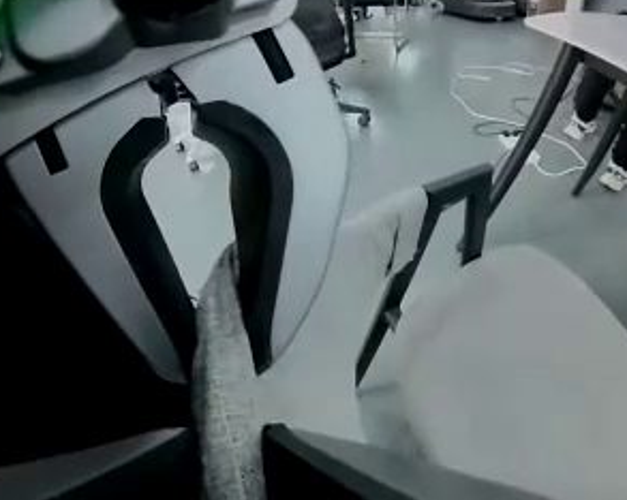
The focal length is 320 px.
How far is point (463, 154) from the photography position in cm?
152.5

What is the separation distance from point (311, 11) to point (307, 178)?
1.840m

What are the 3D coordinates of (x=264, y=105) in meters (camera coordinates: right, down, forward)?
(-0.016, -0.051, 0.108)

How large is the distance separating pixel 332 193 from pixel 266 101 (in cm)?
4.1

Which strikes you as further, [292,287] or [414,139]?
[414,139]

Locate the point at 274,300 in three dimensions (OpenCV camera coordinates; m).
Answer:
(-0.014, 0.019, 0.121)

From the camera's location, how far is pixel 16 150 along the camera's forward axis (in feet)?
0.256

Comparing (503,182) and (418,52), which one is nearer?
(503,182)

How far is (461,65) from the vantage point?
225.8 cm

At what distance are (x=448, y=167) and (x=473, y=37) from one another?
223.2 cm

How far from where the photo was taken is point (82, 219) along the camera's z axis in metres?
0.090

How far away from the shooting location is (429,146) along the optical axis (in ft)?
5.247

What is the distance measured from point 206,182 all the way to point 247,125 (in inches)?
66.48

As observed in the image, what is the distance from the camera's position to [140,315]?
0.103 m

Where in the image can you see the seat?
[531, 385]

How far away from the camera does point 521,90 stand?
1901 millimetres

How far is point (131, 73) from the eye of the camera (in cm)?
8.9

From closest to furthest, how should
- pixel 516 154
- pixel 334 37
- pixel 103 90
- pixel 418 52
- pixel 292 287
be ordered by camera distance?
1. pixel 103 90
2. pixel 292 287
3. pixel 516 154
4. pixel 334 37
5. pixel 418 52
